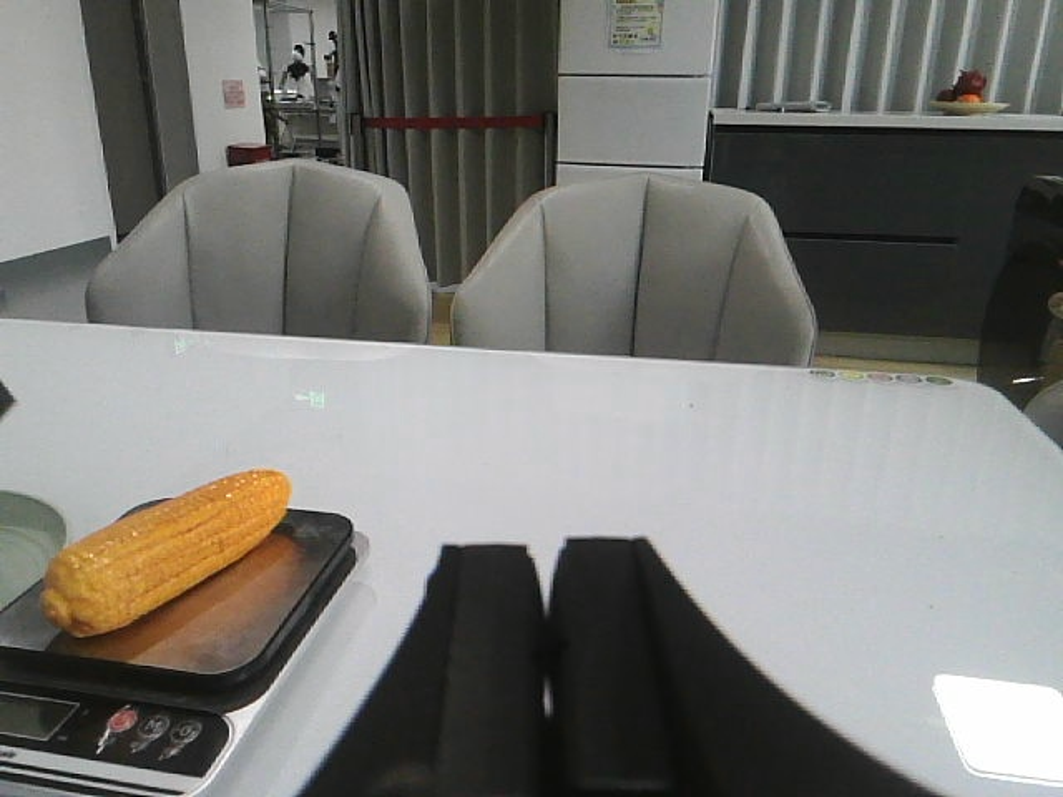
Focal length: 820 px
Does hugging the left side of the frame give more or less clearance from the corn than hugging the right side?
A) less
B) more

A

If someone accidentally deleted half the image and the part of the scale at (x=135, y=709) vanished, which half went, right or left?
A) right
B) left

B

